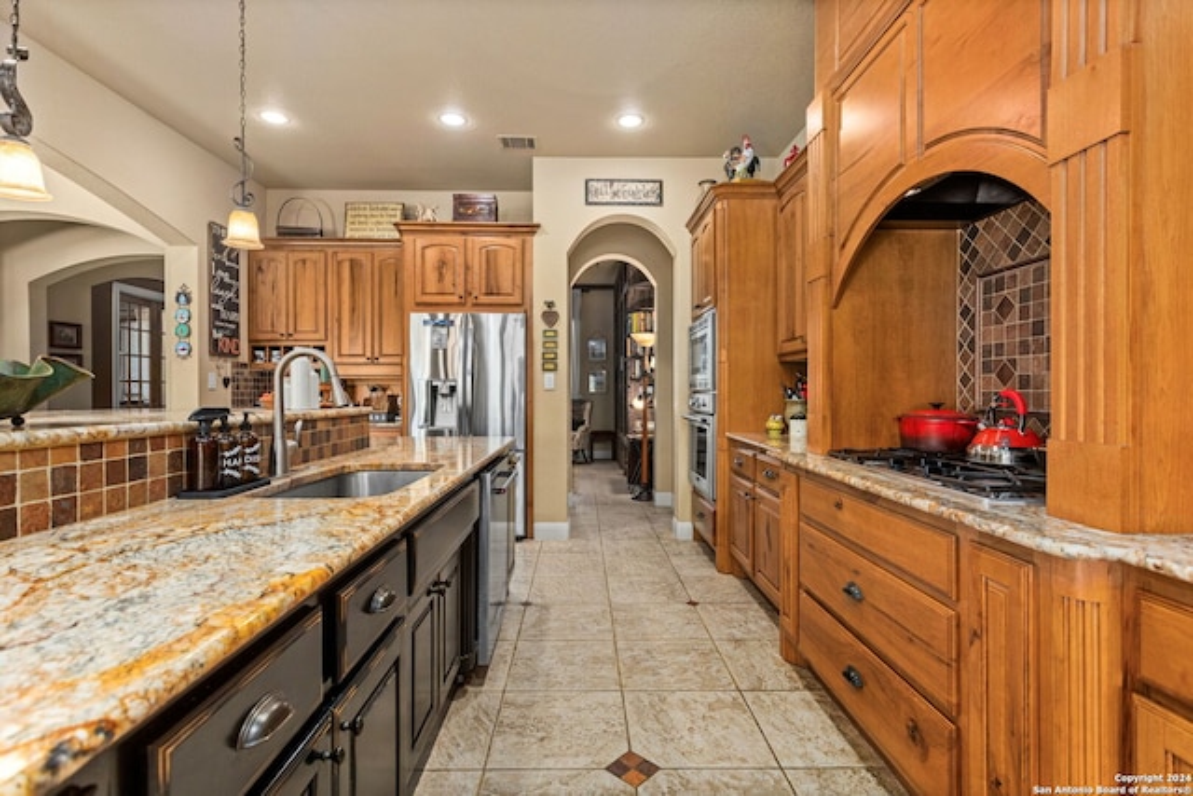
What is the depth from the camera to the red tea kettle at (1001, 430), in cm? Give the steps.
Opposite edges: (1008, 387), (1008, 464)
True size across the line of sight ~ 22.8 cm
Size in pixels = 464 - 387 = 77 px
Focal length ~ 560 px
Distance from the camera = focal length * true size / size in pixels = 560 * 22.8 / 77 = 165.8 cm
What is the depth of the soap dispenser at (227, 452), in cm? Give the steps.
Opposite edges: (227, 417), (229, 486)
True size across the line of sight ~ 17.9 cm
Size in pixels = sqrt((229 - 227)**2 + (486 - 417)**2) = 69 px
Distance from the camera = focal length * true size / size in pixels = 560 * 17.9 / 69 = 145.3 cm
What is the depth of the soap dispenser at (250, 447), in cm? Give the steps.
Opposite edges: (248, 412), (251, 482)
True size across the line of sight ~ 19.1 cm
Size in pixels = sqrt((251 - 248)**2 + (482 - 412)**2) = 70 px
Distance from the camera = focal length * true size / size in pixels = 560 * 19.1 / 70 = 152.8 cm
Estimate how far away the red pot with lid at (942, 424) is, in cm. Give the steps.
Opposite edges: (897, 425), (976, 429)
True size across the line of sight ~ 27.5 cm
Size in pixels = sqrt((976 - 897)**2 + (429 - 425)**2) = 79 px
Distance from the camera = focal length * true size / size in pixels = 560 * 27.5 / 79 = 194.9 cm
